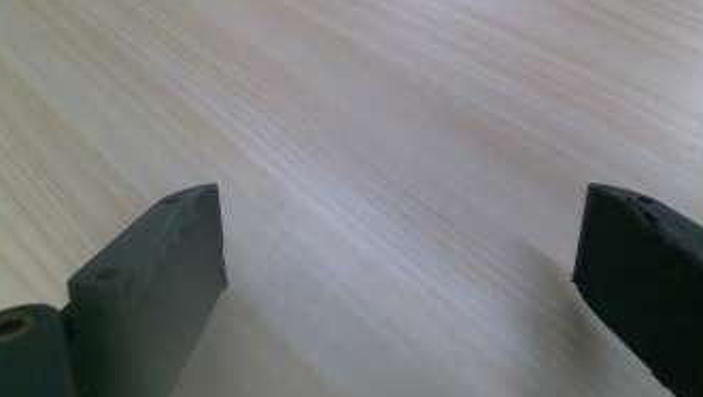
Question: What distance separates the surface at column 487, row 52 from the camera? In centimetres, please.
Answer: Roughly 15.4 centimeters.

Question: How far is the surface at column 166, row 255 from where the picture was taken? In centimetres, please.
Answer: Roughly 7.3 centimeters.

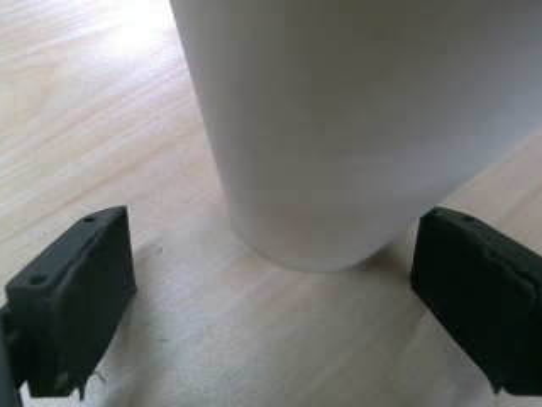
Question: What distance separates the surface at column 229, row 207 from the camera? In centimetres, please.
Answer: Roughly 10.8 centimeters.

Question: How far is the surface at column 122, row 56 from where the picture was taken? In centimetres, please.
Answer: Roughly 14.6 centimeters.

